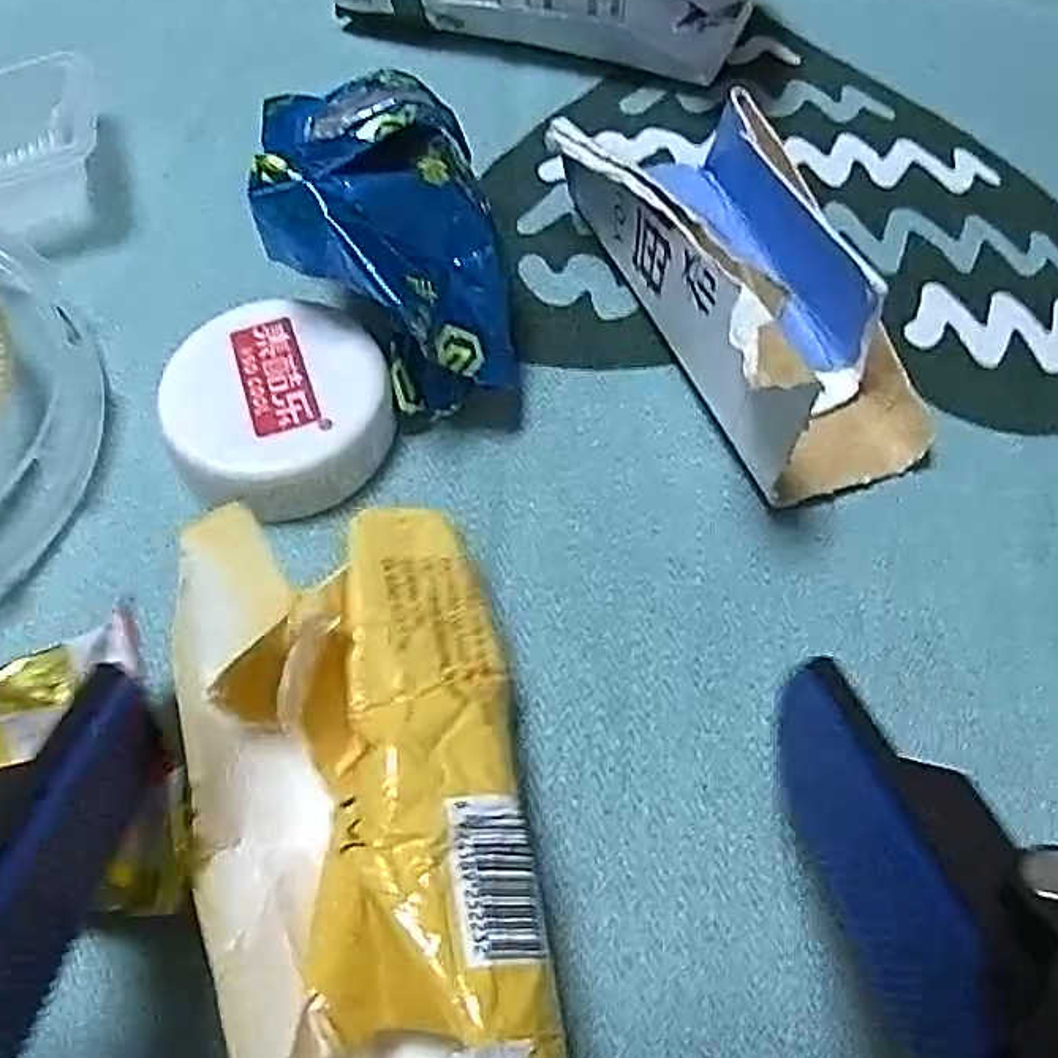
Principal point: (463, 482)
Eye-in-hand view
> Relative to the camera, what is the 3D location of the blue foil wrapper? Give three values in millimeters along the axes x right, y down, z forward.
(-15, -37, 144)
